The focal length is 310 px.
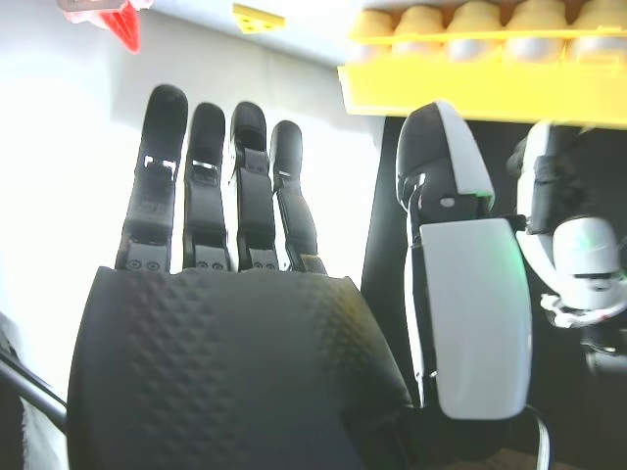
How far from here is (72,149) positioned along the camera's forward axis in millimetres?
324

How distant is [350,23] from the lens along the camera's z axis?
29.6cm

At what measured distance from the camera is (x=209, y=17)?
31.5 centimetres

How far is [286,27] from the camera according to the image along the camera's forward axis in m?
0.325

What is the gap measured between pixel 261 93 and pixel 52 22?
0.222 meters

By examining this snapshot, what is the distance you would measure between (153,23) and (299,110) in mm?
200

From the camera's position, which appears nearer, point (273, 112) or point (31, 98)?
point (31, 98)

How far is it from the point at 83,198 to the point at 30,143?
0.231 feet

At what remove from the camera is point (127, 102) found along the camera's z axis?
33.2 cm

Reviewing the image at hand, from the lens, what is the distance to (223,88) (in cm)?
38.1

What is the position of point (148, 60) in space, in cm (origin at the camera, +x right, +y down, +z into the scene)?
(-18.2, -19.9, 32.6)

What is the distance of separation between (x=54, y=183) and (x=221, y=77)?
0.223 meters

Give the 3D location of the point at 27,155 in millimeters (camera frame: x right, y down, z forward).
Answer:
(-298, -92, 307)

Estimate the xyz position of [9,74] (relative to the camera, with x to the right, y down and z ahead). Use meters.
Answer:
(-0.298, -0.164, 0.283)

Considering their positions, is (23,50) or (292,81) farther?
(292,81)

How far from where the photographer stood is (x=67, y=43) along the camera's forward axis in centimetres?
29.5

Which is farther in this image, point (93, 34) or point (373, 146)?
point (373, 146)

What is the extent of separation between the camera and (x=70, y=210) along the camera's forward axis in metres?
0.337

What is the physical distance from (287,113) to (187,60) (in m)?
0.142

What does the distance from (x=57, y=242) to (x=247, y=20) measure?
0.315m

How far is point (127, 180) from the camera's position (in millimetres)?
354
